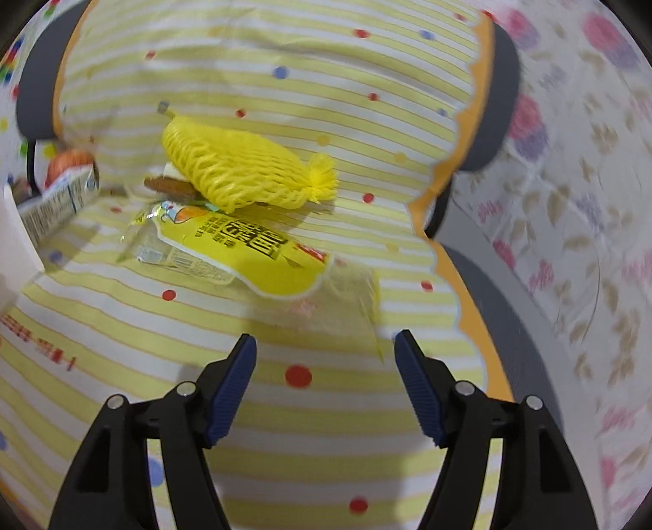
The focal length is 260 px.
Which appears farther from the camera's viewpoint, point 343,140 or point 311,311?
point 343,140

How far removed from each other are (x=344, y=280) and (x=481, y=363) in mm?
130

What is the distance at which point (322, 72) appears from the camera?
21.4cm

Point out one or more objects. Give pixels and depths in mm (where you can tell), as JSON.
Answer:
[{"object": "yellow snack wrapper", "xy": [249, 250], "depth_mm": 142}, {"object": "yellow foam net", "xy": [237, 176]}, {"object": "white-and-blue milk carton", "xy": [56, 204]}]

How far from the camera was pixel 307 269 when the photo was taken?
0.149m

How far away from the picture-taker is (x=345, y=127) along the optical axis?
255mm

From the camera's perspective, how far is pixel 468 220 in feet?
1.751

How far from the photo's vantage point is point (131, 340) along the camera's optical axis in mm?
114

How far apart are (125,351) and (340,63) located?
303 mm

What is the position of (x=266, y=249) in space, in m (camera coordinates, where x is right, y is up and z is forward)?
(-0.034, 0.009, 0.149)

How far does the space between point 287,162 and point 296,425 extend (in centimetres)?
20.7

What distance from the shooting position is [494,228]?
0.461 metres

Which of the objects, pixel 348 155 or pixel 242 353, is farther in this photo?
pixel 348 155

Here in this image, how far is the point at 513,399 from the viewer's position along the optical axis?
0.137 m

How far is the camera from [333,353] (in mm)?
153

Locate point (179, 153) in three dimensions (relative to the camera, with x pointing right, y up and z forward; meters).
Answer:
(-0.109, 0.085, 0.160)

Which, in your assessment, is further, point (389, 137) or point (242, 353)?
point (389, 137)

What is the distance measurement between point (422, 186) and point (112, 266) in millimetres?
340
